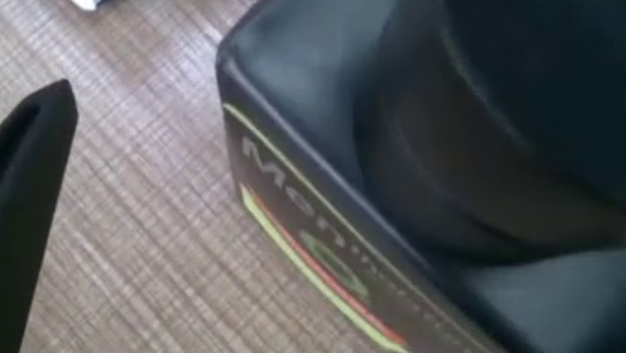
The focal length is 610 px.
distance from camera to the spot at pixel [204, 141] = 17 centimetres.
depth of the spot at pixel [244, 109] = 7 centimetres.
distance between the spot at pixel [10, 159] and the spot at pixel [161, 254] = 7 centimetres.
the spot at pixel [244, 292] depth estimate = 16 centimetres.
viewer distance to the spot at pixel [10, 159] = 10 centimetres.
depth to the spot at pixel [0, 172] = 9 centimetres.
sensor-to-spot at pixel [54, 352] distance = 16 centimetres.
